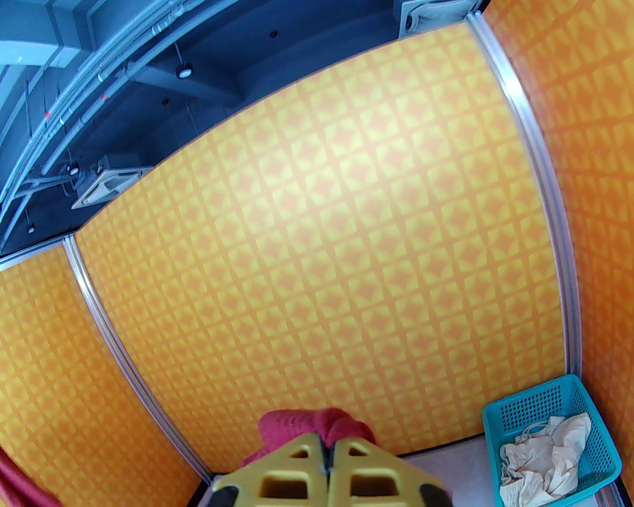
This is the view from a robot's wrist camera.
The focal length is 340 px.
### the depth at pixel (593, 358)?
0.497 metres.

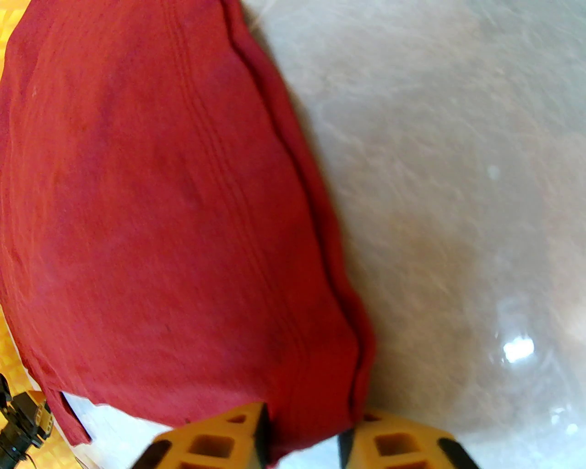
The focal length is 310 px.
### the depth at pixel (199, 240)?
0.090 metres.

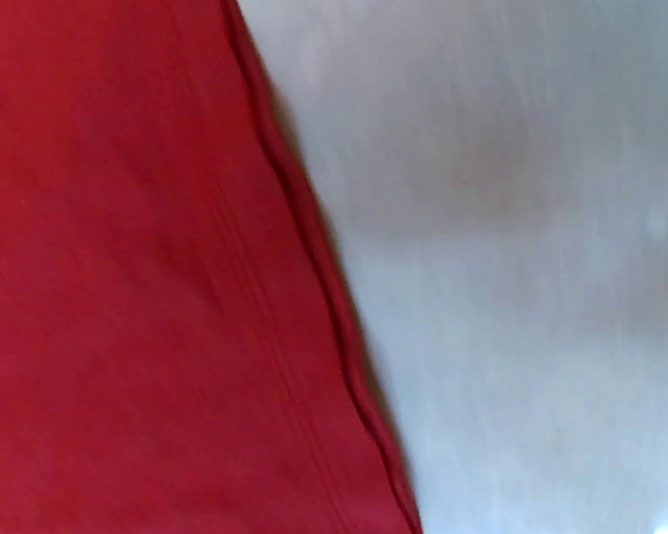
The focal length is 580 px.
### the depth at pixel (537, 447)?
0.141 metres.

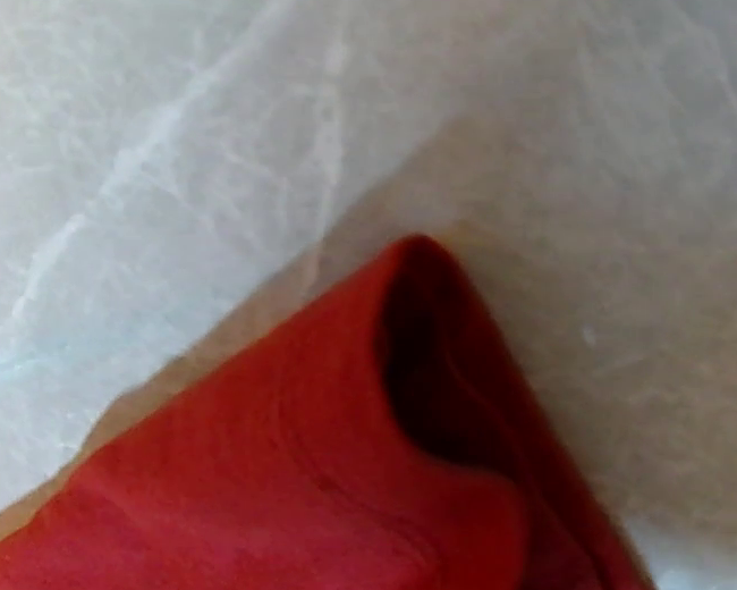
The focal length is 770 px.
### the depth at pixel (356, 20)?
0.108 metres.

